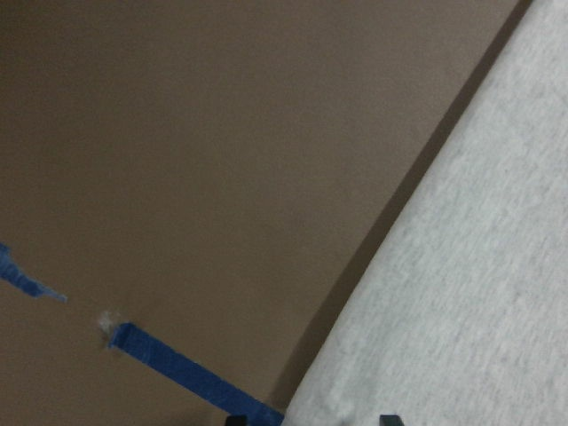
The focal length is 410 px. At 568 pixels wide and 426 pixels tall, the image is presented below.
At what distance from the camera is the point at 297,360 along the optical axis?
169 millimetres

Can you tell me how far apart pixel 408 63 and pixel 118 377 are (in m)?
0.171

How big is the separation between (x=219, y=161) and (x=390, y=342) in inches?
4.10

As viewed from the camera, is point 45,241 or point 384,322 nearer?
point 45,241

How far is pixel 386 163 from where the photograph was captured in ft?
0.566

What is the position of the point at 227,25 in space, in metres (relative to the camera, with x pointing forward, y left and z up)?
(0.159, 0.022, 0.073)

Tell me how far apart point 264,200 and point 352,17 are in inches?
3.25

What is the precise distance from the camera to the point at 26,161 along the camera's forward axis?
146mm

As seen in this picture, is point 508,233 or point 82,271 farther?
point 508,233

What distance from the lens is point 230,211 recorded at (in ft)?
0.526

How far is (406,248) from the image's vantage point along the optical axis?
0.581ft

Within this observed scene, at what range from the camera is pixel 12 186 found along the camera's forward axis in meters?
0.145

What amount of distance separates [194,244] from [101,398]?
0.067 metres

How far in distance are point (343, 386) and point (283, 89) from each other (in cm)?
12.4

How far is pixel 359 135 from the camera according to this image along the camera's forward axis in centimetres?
17.0

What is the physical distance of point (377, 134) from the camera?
17.1 centimetres

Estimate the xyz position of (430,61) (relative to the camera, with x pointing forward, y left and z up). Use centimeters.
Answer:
(17.6, -6.2, 6.5)

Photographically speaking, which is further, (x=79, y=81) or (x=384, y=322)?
(x=384, y=322)

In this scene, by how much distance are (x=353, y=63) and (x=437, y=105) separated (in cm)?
4.1

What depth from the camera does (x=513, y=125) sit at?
18.4 centimetres

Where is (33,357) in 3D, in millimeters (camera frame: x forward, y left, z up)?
(149, 91, -51)
